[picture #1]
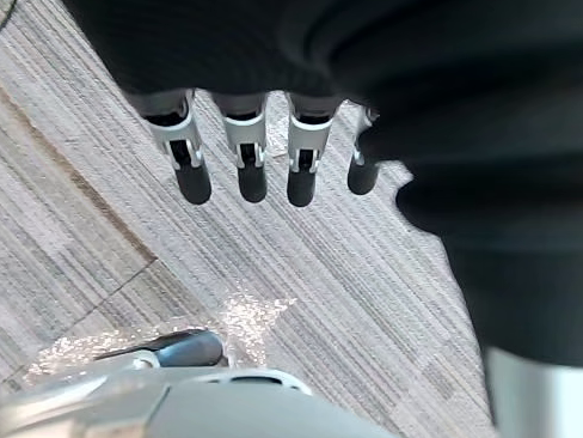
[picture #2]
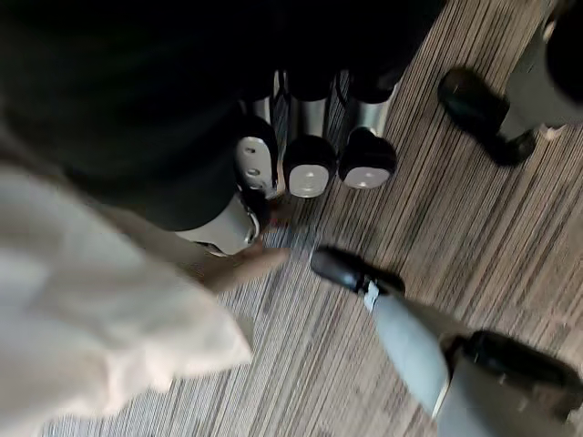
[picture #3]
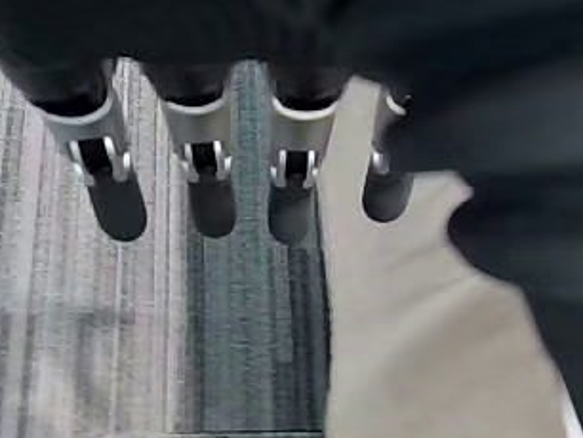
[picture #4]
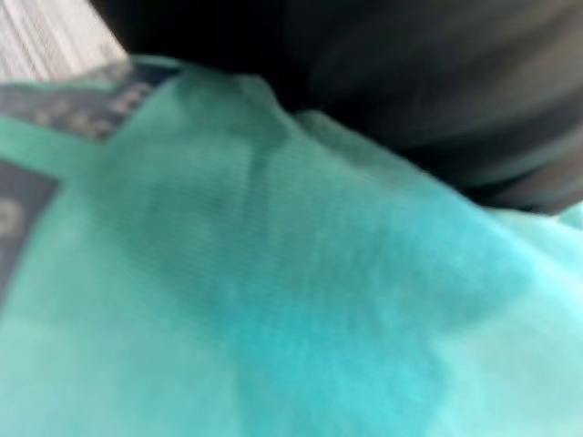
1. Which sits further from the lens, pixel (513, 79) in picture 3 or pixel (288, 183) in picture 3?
Pixel (288, 183) in picture 3
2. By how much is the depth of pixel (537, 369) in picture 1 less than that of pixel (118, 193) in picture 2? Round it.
4 cm
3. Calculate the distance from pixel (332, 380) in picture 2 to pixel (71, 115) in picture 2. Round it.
Roughly 76 cm
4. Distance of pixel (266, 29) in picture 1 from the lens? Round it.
Roughly 7 cm
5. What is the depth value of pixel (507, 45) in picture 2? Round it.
Roughly 52 cm
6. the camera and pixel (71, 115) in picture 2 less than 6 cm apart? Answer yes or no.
No
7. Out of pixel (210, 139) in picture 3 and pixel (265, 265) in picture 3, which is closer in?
Pixel (210, 139) in picture 3
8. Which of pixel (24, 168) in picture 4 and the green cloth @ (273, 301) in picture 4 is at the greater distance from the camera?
Pixel (24, 168) in picture 4
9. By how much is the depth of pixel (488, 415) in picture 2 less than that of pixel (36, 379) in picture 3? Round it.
34 cm
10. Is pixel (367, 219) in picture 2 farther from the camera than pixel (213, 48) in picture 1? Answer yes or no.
Yes
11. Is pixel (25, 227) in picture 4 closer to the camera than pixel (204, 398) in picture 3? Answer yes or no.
Yes
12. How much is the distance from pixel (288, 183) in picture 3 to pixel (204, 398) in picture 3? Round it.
Roughly 41 cm
